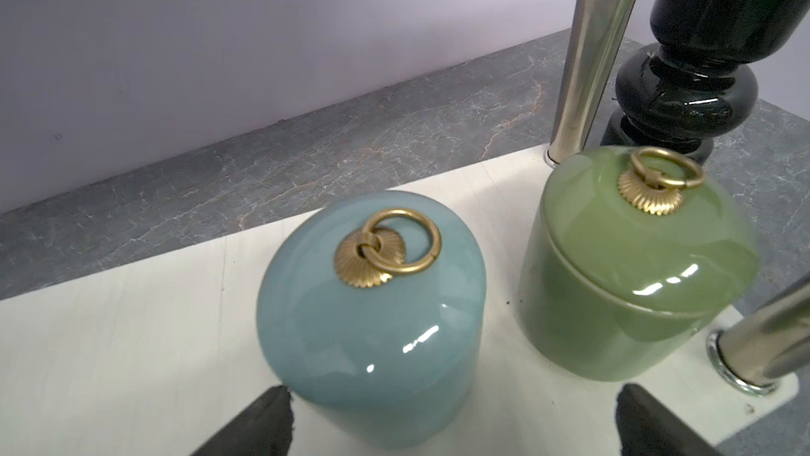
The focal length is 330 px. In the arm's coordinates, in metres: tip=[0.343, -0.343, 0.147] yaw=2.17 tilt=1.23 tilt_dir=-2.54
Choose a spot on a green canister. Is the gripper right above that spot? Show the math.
Green canister: at (629, 278)
Going straight down, the gripper lands at: (449, 454)
Offset right in the picture ≈ 0.060 m
Offset up in the picture ≈ 0.031 m
Picture right, in the arm's axes = (cos(yaw), sin(yaw)) = (cos(2.17), sin(2.17)) = (-0.564, 0.826)
Picture up, in the arm's axes = (-sin(yaw), cos(yaw)) = (-0.826, -0.564)
Move = offset right · picture right + offset up · picture up = 0.060 · (-0.564, 0.826) + 0.031 · (-0.826, -0.564) = (-0.059, 0.032) m
New position = tip + move = (0.343, -0.343) + (-0.059, 0.032) = (0.284, -0.311) m
Distance to move = √((-0.059)² + 0.032²) = 0.067 m
Lined up (within 0.02 m)? 0.067 ≥ 0.02, so no
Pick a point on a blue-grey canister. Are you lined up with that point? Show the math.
Blue-grey canister: at (369, 329)
Going straight down, the gripper lands at: (449, 454)
Offset right in the picture ≈ -0.022 m
Offset up in the picture ≈ 0.012 m
Picture right, in the arm's axes = (cos(yaw), sin(yaw)) = (cos(2.17), sin(2.17)) = (-0.564, 0.826)
Picture up, in the arm's axes = (-sin(yaw), cos(yaw)) = (-0.826, -0.564)
Move = offset right · picture right + offset up · picture up = -0.022 · (-0.564, 0.826) + 0.012 · (-0.826, -0.564) = (0.002, -0.025) m
New position = tip + move = (0.343, -0.343) + (0.002, -0.025) = (0.345, -0.368) m
Distance to move = √(0.002² + (-0.025)²) = 0.025 m
Lined up (within 0.02 m)? 0.025 ≥ 0.02, so no
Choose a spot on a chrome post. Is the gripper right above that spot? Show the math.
Chrome post: at (599, 42)
Going straight down, the gripper lands at: (449, 454)
Offset right in the picture ≈ 0.091 m
Offset up in the picture ≈ 0.174 m
Picture right, in the arm's axes = (cos(yaw), sin(yaw)) = (cos(2.17), sin(2.17)) = (-0.564, 0.826)
Picture up, in the arm's axes = (-sin(yaw), cos(yaw)) = (-0.826, -0.564)
Move = offset right · picture right + offset up · picture up = 0.091 · (-0.564, 0.826) + 0.174 · (-0.826, -0.564) = (-0.195, -0.023) m
New position = tip + move = (0.343, -0.343) + (-0.195, -0.023) = (0.148, -0.366) m
Distance to move = √((-0.195)² + (-0.023)²) = 0.196 m
Lined up (within 0.02 m)? 0.196 ≥ 0.02, so no
